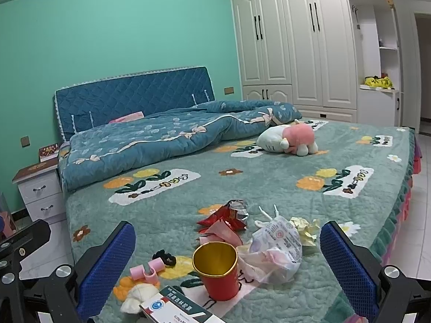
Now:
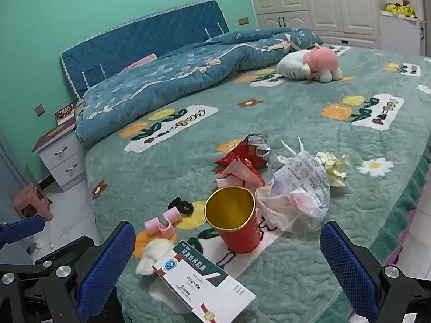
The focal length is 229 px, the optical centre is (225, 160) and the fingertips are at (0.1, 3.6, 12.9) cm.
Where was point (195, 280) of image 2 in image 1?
[182, 318]
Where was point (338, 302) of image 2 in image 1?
out of view
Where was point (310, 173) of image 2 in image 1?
[285, 234]
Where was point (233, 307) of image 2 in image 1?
out of view
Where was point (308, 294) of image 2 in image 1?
out of view
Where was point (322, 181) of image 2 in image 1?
[295, 241]
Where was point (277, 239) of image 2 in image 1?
[254, 289]
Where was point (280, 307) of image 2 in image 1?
out of view
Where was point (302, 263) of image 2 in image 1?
[277, 309]
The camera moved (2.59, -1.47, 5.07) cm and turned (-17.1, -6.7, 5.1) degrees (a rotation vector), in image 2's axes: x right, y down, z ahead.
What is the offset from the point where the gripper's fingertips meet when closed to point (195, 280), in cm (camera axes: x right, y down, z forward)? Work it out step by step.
In image 1: (182, 318)
Lens distortion: too large to triangulate
Depth ≈ 24.2 cm
Right of the camera ≈ -3.5 cm
Down from the camera ≈ 14.2 cm
From the fingertips = (right, down, depth) − fingertips = (-3.5, 14.2, 24.2) − (0.1, 3.6, 12.9) = (-3.6, 10.6, 11.3) cm
Between the fingers? no
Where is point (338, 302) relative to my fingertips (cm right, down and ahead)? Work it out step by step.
In image 1: out of view, so can't triangulate
Depth ≈ 20.3 cm
Right of the camera ≈ 13.1 cm
Down from the camera ≈ 16.5 cm
From the fingertips = (right, down, depth) − fingertips = (13.1, 16.5, 20.3) − (0.1, 3.6, 12.9) = (13.0, 12.9, 7.4) cm
Between the fingers? no
